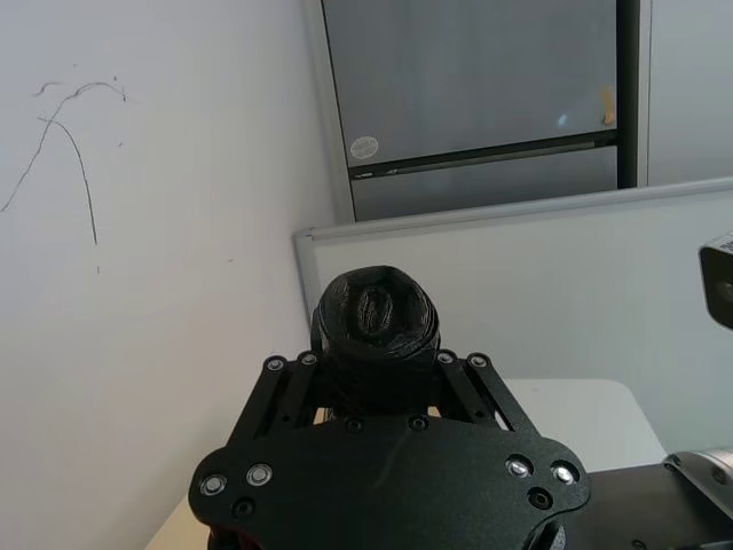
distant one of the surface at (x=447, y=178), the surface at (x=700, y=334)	surface at (x=447, y=178)
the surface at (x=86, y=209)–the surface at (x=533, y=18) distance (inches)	40.2
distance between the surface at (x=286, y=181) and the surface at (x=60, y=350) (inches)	19.3
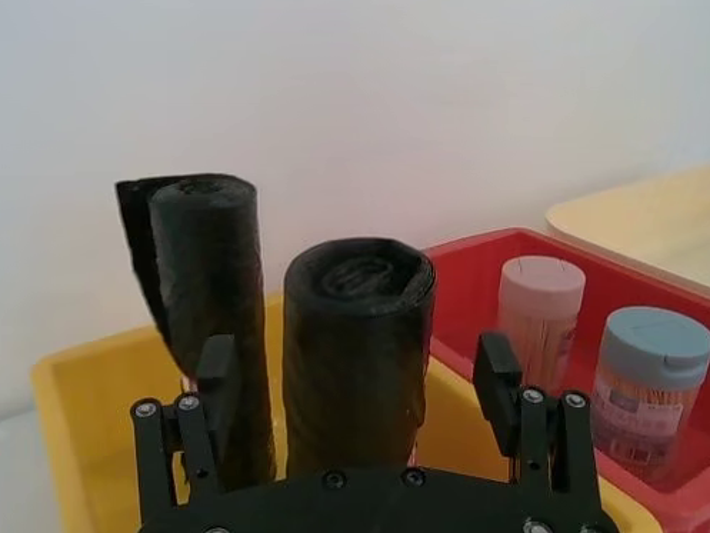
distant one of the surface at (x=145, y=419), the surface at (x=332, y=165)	surface at (x=332, y=165)
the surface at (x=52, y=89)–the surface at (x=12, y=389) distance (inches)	7.2
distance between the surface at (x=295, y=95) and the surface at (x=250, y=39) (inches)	1.7
